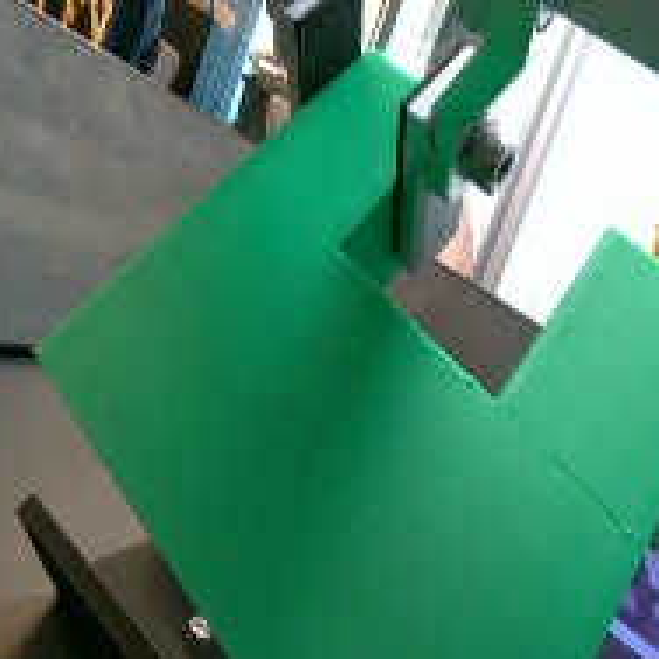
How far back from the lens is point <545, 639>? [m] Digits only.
0.084
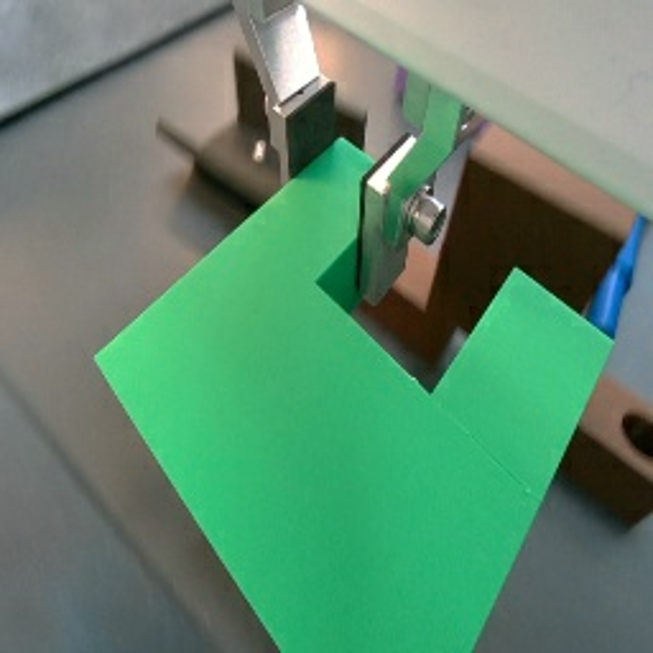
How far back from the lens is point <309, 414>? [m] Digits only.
0.104
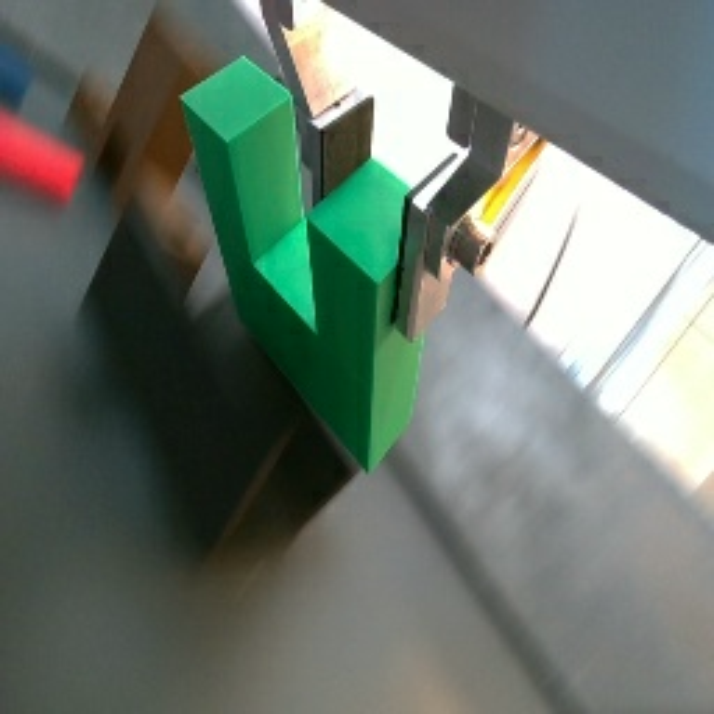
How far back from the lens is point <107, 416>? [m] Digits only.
0.173
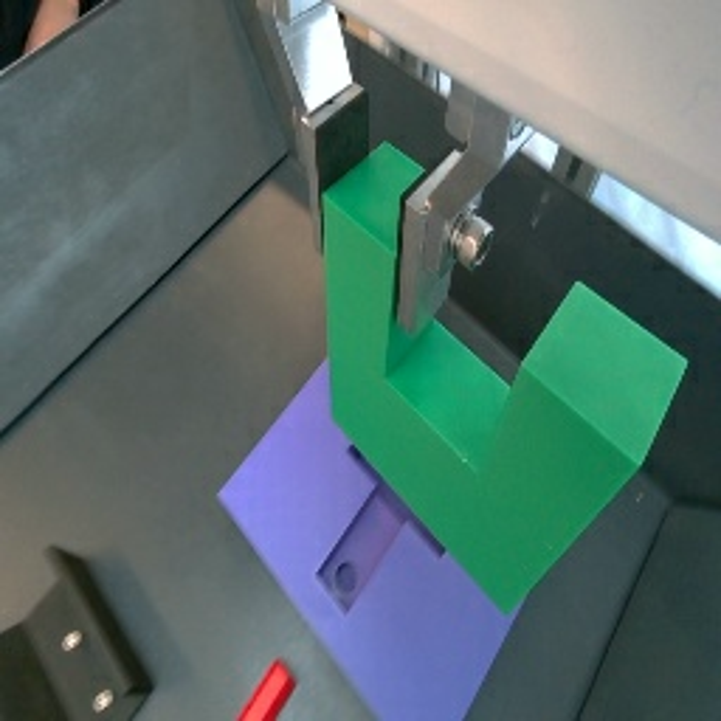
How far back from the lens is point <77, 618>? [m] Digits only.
0.389
